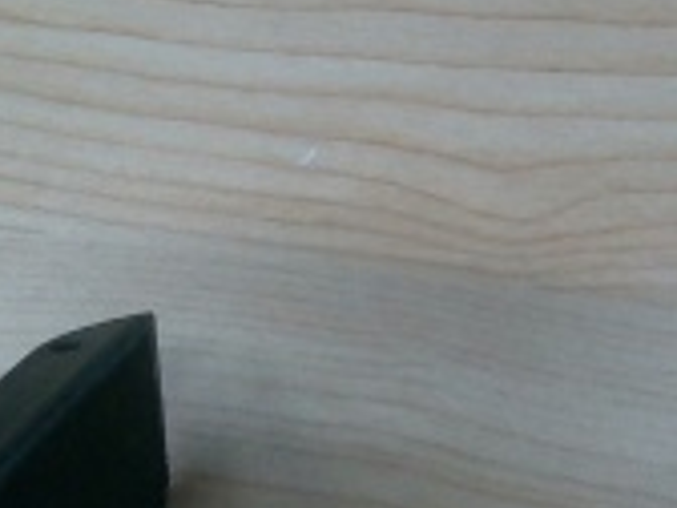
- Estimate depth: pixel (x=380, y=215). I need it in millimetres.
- Approximately 122 millimetres.
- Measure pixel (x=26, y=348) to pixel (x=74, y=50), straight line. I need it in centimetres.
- Approximately 5 centimetres.
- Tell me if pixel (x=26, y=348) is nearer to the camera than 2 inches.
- Nope.
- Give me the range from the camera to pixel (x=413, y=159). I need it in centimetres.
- Approximately 13 centimetres.
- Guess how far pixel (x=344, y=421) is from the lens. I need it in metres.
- Approximately 0.11 metres.
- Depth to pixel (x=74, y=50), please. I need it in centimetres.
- Approximately 14 centimetres.
